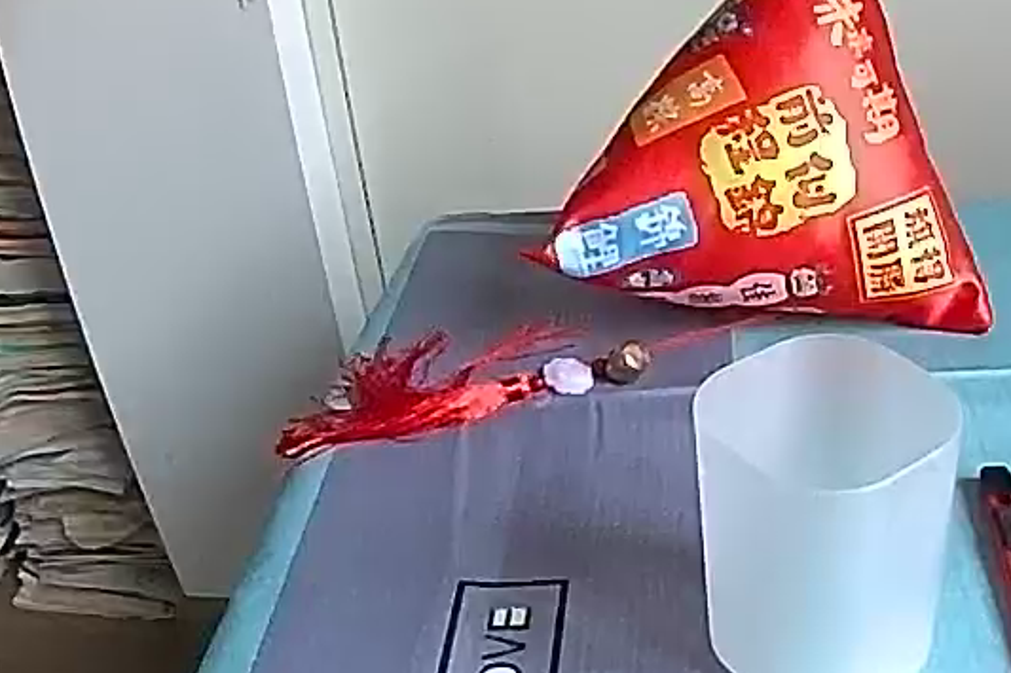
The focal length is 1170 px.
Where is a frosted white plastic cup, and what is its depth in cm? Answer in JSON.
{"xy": [826, 526], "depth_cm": 30.3}
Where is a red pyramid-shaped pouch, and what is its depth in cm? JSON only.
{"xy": [778, 165], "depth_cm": 47.0}
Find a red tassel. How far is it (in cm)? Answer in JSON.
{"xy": [418, 387], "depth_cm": 50.4}
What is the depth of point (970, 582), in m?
0.388
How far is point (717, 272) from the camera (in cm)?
49.0
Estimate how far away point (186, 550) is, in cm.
101.7
